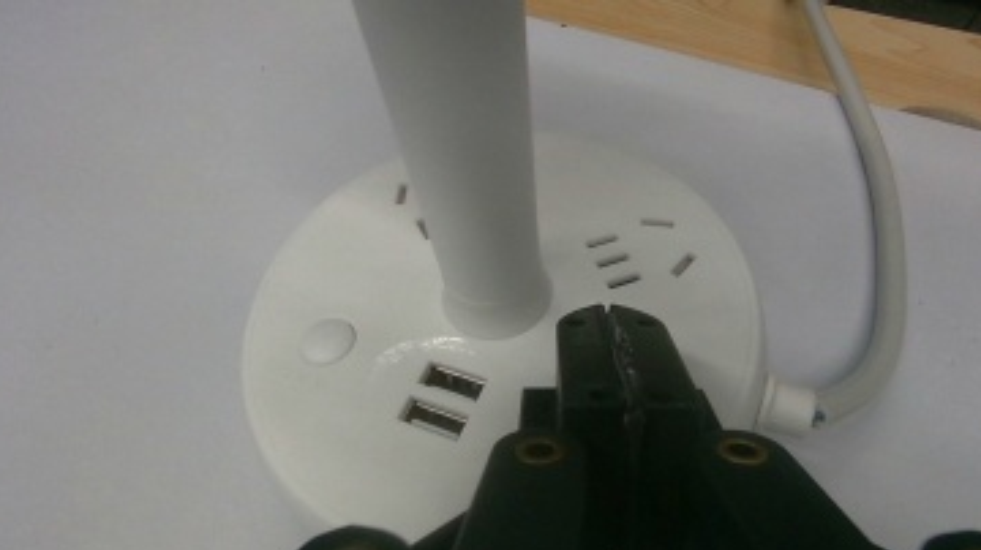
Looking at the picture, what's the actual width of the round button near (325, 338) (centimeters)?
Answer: 1.2 cm.
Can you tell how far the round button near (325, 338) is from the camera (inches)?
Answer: 5.1 in.
